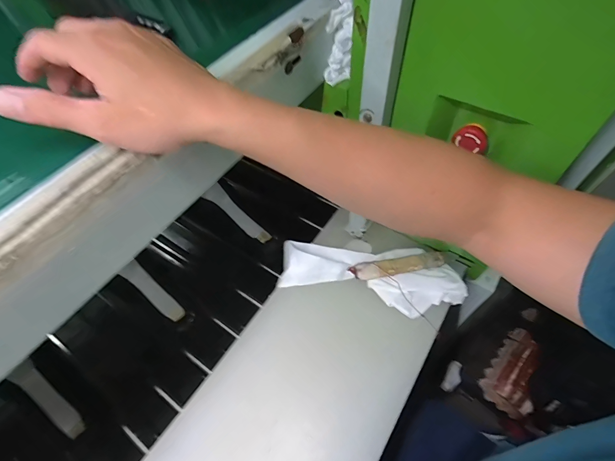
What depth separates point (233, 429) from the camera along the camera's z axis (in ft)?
1.524

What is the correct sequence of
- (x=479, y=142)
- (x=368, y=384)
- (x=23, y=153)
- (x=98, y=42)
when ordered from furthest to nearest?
(x=368, y=384)
(x=479, y=142)
(x=23, y=153)
(x=98, y=42)

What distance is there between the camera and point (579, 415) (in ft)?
1.867

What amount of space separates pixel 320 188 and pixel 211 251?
383 millimetres

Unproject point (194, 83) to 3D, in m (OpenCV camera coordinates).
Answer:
(-0.080, -0.105, 0.241)

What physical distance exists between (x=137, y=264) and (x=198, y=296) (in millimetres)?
115

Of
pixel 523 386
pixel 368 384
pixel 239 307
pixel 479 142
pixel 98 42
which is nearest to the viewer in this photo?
pixel 98 42

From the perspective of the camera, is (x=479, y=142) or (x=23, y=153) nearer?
(x=23, y=153)

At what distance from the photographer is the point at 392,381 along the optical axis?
18.29 inches

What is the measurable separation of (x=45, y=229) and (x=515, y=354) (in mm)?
802

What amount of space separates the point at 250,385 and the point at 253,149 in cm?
37.4

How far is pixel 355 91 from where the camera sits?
1.401 feet

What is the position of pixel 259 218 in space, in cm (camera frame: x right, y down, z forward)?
(-8.8, -2.2, 62.5)

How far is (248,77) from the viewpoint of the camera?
1.045 feet

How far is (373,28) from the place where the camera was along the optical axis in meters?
0.322

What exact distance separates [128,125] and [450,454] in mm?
714

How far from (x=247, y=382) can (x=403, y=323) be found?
24.6 cm

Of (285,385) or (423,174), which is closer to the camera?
(423,174)

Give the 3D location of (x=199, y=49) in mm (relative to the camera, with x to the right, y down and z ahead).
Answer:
(-190, -320, 598)

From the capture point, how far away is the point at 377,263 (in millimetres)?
540

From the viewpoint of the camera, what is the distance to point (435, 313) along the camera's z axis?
497mm

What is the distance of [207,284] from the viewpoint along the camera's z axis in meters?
0.604

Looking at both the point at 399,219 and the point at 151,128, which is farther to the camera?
the point at 399,219
